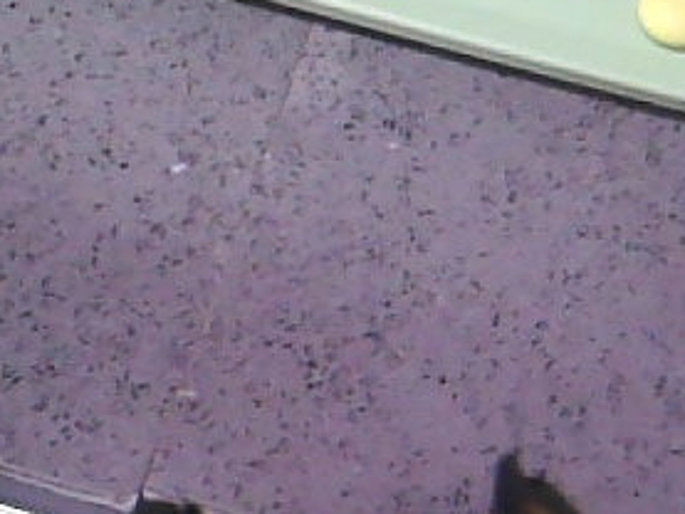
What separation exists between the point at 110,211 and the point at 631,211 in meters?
0.132

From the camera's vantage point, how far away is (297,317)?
29.7 cm

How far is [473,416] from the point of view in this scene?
0.943 feet

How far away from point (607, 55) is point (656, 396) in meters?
0.091

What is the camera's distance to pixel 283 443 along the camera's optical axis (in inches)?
11.23

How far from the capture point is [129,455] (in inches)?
11.20

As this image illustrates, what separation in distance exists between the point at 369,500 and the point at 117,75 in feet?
0.430

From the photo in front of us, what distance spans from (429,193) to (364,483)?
76 mm

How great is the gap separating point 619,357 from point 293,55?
0.381 ft

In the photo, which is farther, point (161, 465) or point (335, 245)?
point (335, 245)

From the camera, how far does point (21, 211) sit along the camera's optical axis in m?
0.309

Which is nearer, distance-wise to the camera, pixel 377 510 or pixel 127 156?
pixel 377 510

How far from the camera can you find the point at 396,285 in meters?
0.300

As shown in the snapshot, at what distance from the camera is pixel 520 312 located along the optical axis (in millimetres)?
297

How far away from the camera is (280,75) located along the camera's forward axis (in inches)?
12.72

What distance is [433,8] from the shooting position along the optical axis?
325 mm

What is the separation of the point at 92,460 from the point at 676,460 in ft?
0.444

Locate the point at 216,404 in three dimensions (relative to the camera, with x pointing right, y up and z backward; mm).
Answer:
(-30, -35, -289)

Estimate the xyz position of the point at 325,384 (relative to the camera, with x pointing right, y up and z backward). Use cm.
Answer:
(-0.4, -3.0, -29.1)

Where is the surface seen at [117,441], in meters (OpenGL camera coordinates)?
(-0.053, -0.043, -0.286)
